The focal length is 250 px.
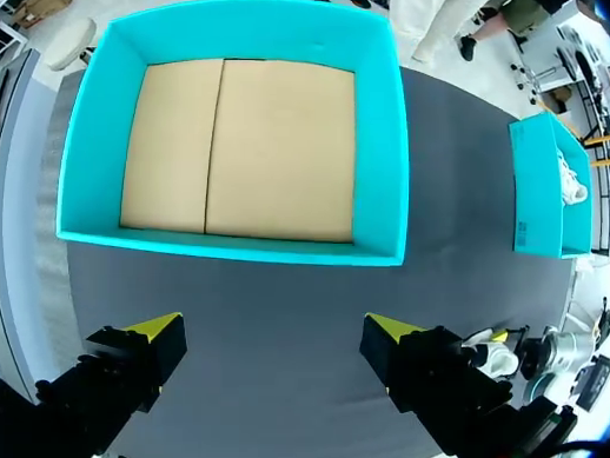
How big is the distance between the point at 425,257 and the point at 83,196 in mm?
512

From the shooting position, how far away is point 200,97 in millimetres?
316

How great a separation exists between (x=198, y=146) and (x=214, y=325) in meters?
0.27

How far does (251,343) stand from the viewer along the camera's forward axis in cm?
35.0

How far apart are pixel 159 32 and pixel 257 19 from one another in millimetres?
144

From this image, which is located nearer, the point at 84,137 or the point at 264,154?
the point at 84,137

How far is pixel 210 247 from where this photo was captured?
0.659 feet

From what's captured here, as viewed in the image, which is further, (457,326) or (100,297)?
(457,326)

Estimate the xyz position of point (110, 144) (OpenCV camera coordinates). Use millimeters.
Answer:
(-271, -121, 256)

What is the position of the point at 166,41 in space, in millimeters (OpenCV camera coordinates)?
(-196, -282, 249)

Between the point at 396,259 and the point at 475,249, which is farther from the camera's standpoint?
the point at 475,249

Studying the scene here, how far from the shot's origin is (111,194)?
278 mm

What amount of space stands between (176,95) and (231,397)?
1.685 ft

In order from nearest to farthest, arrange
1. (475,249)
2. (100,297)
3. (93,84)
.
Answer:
(93,84)
(100,297)
(475,249)

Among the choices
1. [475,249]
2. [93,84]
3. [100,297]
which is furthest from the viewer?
[475,249]

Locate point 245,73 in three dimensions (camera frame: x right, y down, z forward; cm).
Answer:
(-8.6, -24.3, 32.5)

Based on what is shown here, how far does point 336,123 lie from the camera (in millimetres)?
351

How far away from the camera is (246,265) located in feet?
1.13

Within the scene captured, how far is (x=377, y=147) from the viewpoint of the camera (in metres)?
0.28

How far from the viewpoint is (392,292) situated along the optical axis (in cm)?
37.8

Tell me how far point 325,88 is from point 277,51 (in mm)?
97

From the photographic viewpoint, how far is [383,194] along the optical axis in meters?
0.27

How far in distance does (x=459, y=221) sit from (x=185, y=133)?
0.48 m
